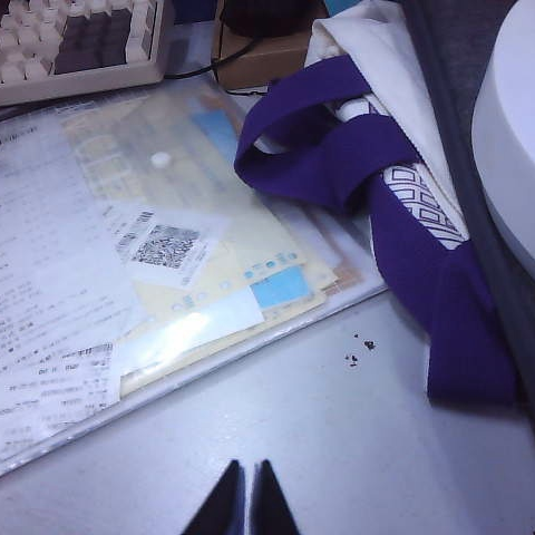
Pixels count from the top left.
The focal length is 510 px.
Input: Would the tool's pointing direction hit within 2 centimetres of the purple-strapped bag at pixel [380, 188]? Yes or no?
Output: no
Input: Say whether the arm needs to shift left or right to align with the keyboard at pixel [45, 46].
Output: left
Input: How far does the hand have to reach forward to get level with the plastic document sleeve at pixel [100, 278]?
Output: 15.7 centimetres
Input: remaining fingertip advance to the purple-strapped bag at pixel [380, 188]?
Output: 16.3 centimetres
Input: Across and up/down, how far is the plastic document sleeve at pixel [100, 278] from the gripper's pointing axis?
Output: left: 9.5 centimetres; down: 6.1 centimetres
